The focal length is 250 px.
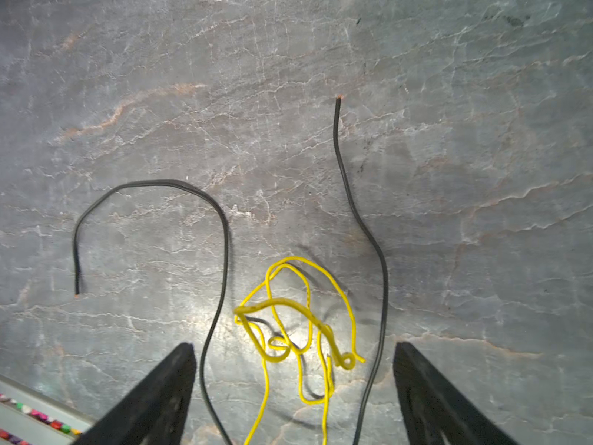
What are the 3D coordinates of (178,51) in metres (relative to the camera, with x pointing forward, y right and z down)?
(0.235, -0.115, -0.155)

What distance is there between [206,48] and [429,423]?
28.6 cm

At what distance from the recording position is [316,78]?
20.3cm

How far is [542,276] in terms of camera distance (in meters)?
0.163

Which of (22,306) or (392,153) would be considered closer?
(392,153)

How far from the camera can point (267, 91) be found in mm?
212

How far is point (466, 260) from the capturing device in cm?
17.3

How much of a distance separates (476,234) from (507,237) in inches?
0.73

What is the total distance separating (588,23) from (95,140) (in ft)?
1.359

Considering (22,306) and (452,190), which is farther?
(22,306)

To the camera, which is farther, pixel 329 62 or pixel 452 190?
pixel 329 62

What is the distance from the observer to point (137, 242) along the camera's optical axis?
232 mm

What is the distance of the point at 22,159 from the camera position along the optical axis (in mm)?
273

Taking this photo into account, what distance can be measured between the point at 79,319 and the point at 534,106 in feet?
1.351

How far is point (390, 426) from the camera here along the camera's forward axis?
0.178 meters

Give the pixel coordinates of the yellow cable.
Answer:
[272,301]

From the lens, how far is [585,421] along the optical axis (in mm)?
155

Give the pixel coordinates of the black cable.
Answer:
(227, 237)

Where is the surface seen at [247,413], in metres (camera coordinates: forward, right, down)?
(0.200, -0.039, 0.139)
